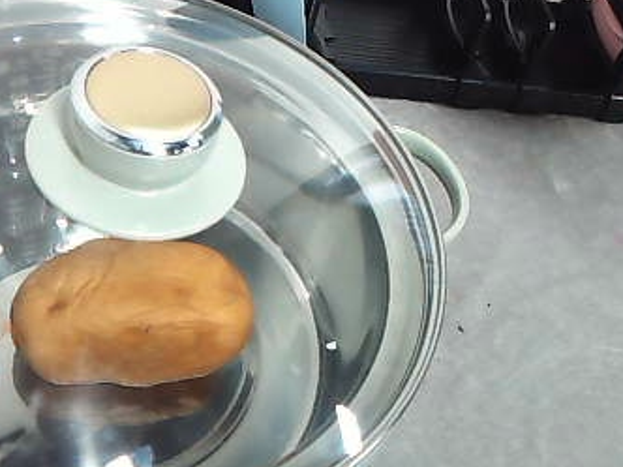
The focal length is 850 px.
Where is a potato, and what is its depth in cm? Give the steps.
Position in the image: (115, 310)
Edges: (12, 309), (252, 315)
Apparent span = √((252 − 12)² + (315 − 309)²) = 240 px
Actual span ≈ 9.2 cm
Distance = focal length × actual span / apparent span = 850 × 9.2 / 240 = 32.6 cm
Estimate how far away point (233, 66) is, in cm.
38.7
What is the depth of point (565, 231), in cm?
58.0
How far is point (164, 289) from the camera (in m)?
0.335
